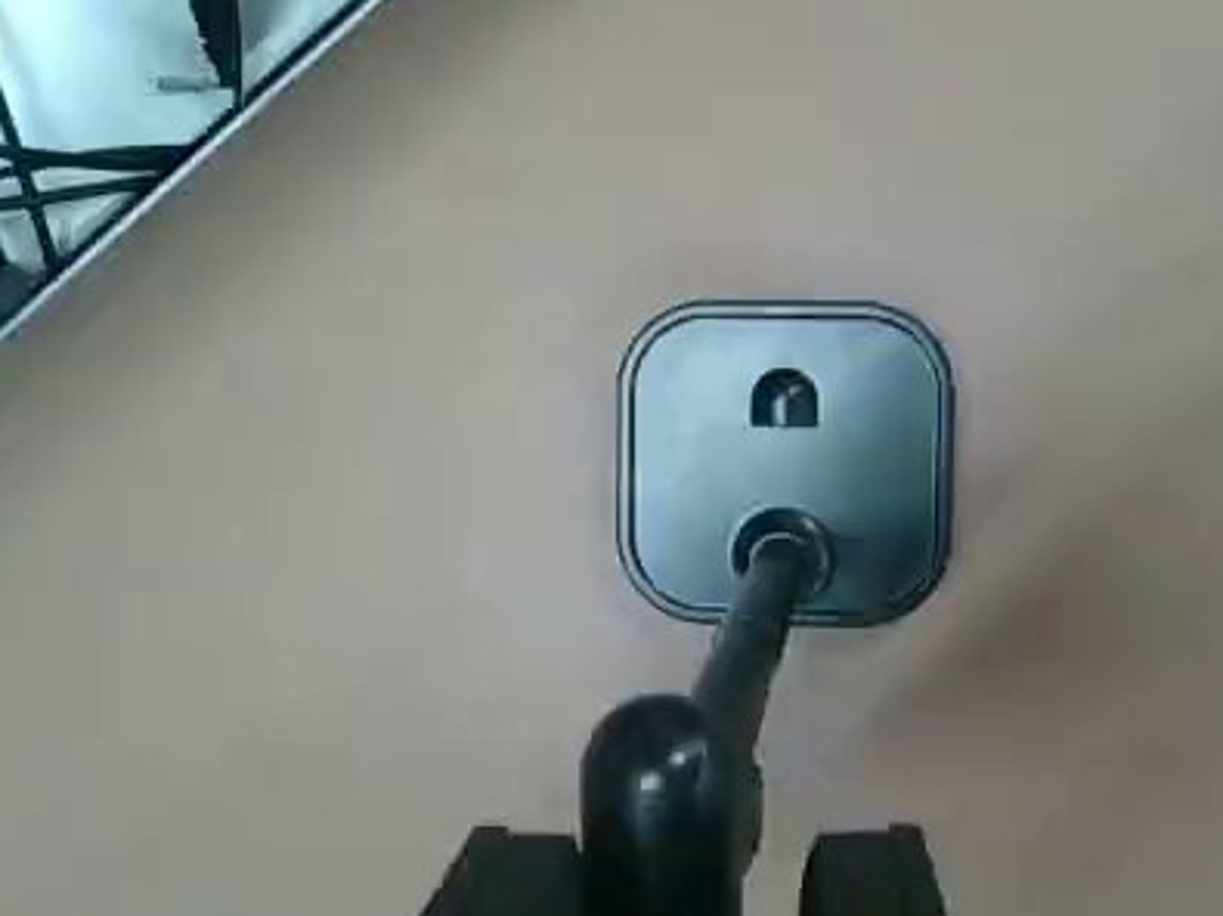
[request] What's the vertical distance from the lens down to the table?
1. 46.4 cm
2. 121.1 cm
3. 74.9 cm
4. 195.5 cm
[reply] 1
